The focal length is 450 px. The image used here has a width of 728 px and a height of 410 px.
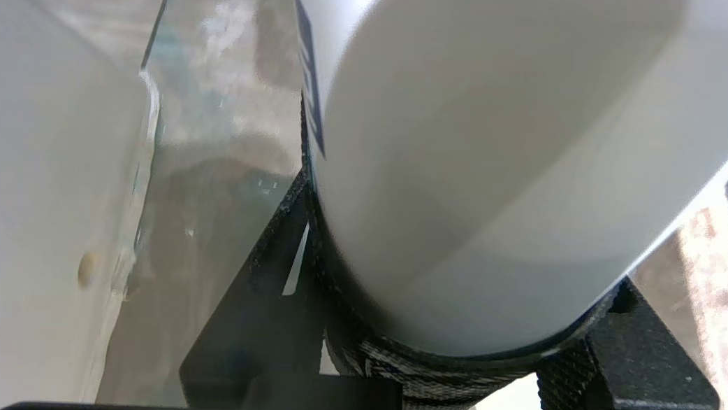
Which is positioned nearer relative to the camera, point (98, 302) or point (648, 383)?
point (648, 383)

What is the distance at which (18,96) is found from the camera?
0.265m

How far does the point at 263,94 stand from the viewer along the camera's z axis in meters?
0.290

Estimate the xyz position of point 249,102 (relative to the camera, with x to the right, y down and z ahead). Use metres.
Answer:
(-0.073, -0.065, 0.286)

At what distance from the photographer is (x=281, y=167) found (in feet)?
0.898

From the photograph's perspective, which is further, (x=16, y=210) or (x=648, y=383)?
(x=16, y=210)

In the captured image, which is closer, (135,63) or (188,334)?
(188,334)

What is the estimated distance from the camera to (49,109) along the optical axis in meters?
0.265

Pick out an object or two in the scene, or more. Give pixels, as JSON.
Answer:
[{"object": "big white rounded container", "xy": [492, 112]}]

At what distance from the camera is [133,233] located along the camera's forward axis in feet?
0.809

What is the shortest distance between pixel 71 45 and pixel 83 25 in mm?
17

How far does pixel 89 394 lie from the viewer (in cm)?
21.6

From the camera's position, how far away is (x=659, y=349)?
7.5 cm

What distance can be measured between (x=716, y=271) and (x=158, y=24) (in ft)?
1.245

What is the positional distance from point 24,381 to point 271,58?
8.70 inches

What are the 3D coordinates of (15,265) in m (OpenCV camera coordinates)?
(-0.175, 0.030, 0.232)

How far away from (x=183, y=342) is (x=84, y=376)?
0.045 m

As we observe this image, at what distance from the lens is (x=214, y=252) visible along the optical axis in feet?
0.817
